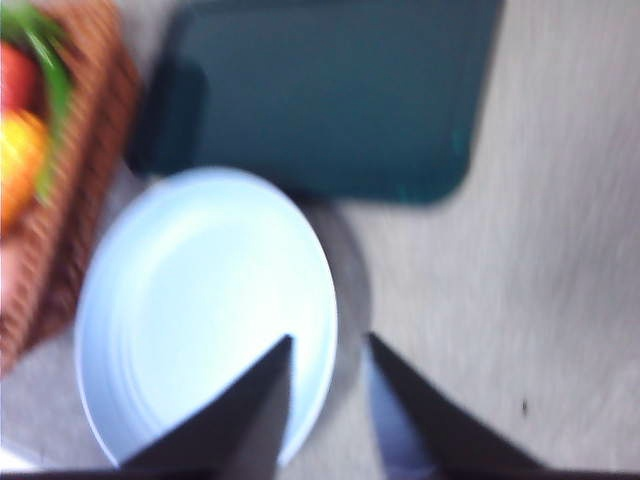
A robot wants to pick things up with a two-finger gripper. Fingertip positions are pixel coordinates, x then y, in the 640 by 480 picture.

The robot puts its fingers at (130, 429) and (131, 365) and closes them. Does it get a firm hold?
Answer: No

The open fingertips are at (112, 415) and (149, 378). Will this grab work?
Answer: Yes

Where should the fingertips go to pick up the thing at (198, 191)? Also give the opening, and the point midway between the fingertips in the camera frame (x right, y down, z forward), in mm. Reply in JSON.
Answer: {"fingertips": [[226, 221], [230, 167]], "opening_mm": 37, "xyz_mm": [-66, -30, 300]}

